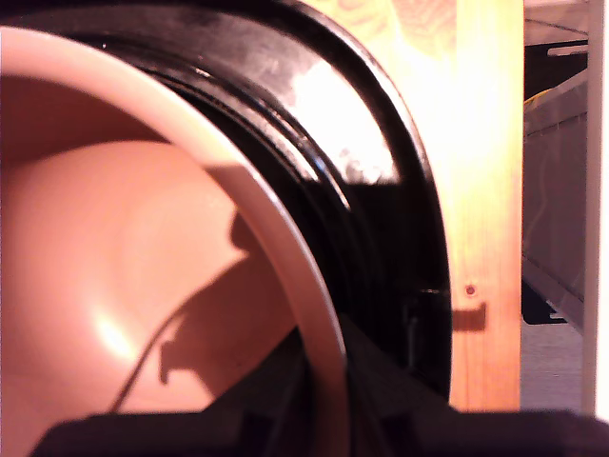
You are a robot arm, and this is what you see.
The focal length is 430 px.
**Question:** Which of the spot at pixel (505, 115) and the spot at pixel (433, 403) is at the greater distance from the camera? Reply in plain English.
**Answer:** Seen from the camera, of the spot at pixel (505, 115) and the spot at pixel (433, 403) the further one is the spot at pixel (505, 115).

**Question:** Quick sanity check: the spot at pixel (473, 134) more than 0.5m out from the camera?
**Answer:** No

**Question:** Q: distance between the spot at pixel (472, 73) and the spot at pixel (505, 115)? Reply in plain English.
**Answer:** The distance separating the spot at pixel (472, 73) and the spot at pixel (505, 115) is roughly 0.034m.

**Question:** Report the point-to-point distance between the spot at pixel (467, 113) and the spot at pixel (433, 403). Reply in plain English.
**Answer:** The segment joining the spot at pixel (467, 113) and the spot at pixel (433, 403) has a length of 0.239m.

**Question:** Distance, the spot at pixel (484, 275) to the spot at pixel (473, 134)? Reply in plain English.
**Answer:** A string stretched from the spot at pixel (484, 275) to the spot at pixel (473, 134) would measure 0.095m.

